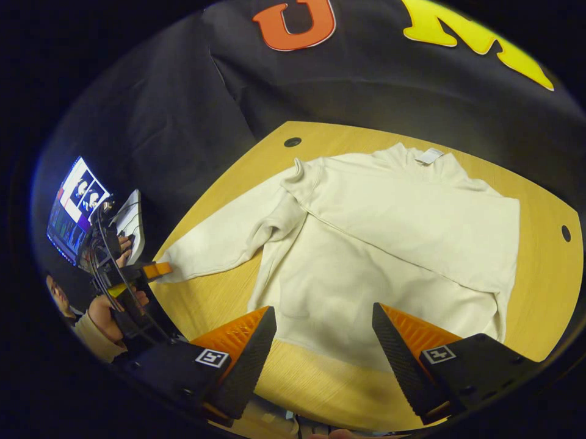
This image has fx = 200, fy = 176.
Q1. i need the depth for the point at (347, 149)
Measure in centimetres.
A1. 47.5

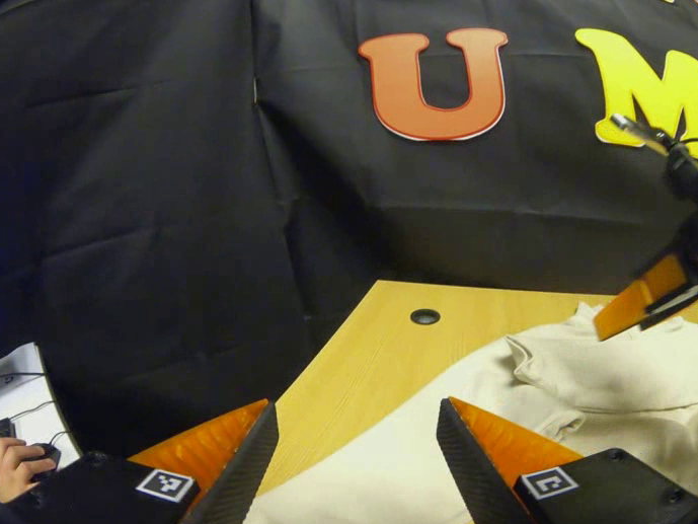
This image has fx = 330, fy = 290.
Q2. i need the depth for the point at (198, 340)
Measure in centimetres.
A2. 66.5

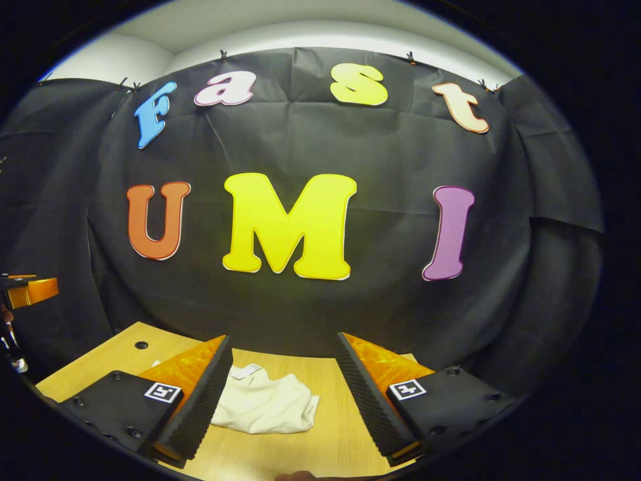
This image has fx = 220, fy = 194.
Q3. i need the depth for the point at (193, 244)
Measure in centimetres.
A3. 58.2

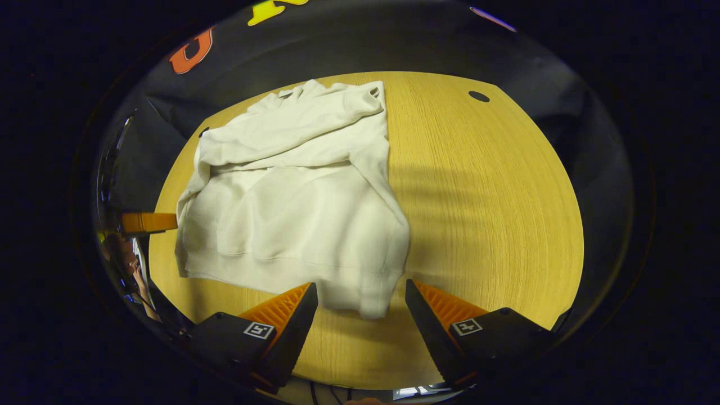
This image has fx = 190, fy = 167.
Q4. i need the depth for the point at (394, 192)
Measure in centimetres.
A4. 21.4

